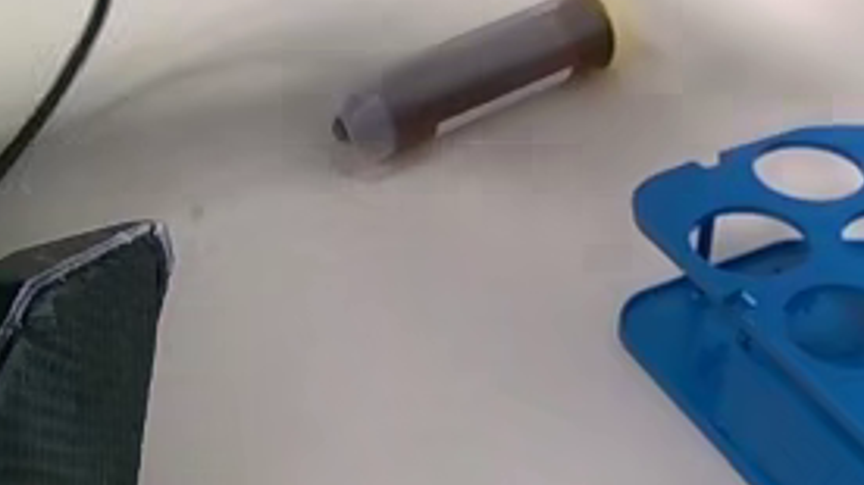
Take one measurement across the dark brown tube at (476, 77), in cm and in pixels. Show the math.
Actual size ≈ 2.6 cm
Edges: (457, 35), (489, 106)
Apparent size = √((489 - 457)² + (106 - 35)²) = 78 px
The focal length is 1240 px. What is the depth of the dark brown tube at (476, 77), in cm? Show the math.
Depth = focal length × actual size / apparent size = 1240 × 2.6 / 78 = 41.3 cm
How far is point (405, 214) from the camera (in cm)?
36.8
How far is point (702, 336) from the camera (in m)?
0.302
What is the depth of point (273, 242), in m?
0.358
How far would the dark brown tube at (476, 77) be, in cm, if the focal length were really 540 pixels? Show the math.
Depth = focal length × actual size / apparent size = 540 × 2.6 / 78 = 18.0 cm
